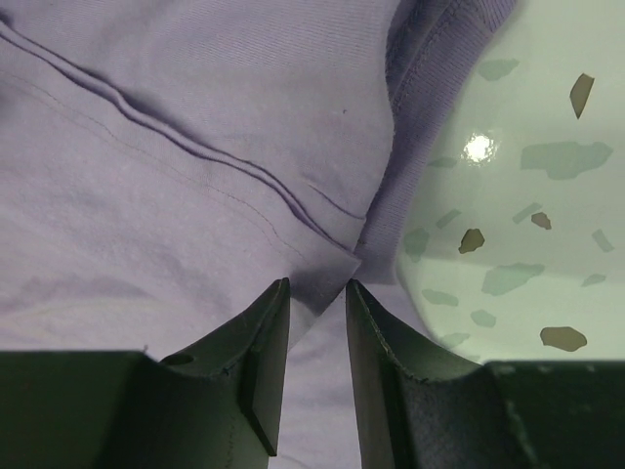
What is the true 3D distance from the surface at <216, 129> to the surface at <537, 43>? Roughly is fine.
11 centimetres
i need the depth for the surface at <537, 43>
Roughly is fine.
11 centimetres
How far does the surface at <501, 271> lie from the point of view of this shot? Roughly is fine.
16 centimetres
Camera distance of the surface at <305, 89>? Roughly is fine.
12 centimetres
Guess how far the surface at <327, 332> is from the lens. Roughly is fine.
20 centimetres
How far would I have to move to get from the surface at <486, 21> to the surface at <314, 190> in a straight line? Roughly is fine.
7 centimetres
